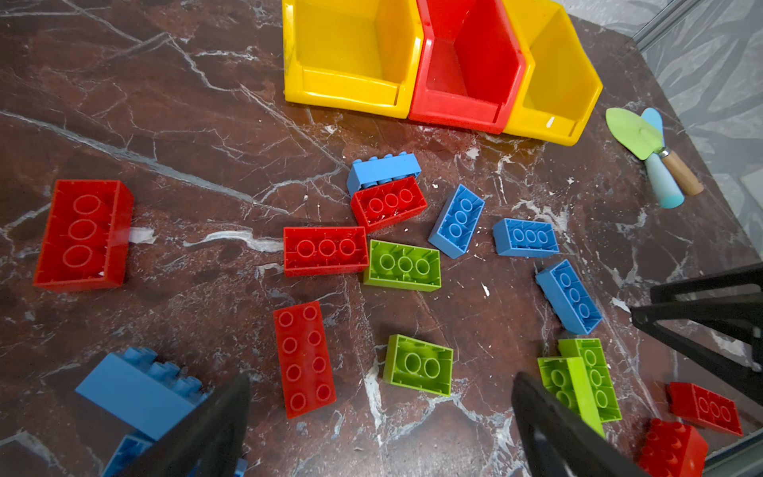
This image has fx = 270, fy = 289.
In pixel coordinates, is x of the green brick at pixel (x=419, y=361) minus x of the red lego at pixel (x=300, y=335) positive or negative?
positive
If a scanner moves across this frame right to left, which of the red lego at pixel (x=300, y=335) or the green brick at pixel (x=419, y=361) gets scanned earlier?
the green brick
